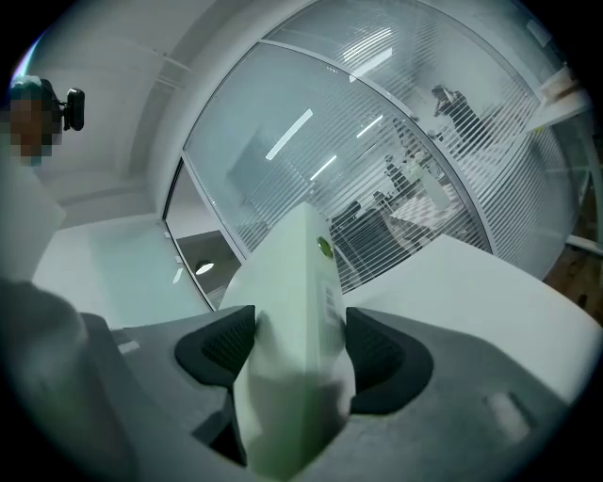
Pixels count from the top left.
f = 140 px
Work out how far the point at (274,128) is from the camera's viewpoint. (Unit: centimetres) roughly 57.0 centimetres
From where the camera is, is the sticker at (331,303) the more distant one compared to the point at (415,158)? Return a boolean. false
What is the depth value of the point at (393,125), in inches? roughly 15.4 inches
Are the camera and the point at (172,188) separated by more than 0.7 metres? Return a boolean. true
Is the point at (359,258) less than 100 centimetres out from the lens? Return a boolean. true
